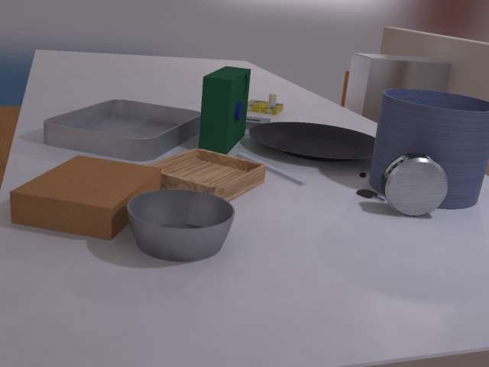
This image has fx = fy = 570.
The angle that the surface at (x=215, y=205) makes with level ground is 79°.
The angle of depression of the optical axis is 19°.
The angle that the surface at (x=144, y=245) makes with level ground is 71°.
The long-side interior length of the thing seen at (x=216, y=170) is 131 millimeters.
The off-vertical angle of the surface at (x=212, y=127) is 0°.
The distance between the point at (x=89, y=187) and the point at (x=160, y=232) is 142 millimeters.
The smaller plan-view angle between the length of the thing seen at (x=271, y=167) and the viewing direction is 39°.
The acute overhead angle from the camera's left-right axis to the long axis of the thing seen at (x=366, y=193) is 53°.
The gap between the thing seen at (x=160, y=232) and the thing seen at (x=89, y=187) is 12 millimeters.
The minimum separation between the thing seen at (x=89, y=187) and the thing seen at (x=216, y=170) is 14 millimeters.
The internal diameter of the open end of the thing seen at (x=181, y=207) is 114 millimeters.
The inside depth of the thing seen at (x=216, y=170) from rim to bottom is 16 millimeters.
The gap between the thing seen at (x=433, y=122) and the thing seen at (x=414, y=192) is 12 millimeters.
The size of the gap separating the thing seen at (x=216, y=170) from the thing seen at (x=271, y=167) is 38 millimeters.
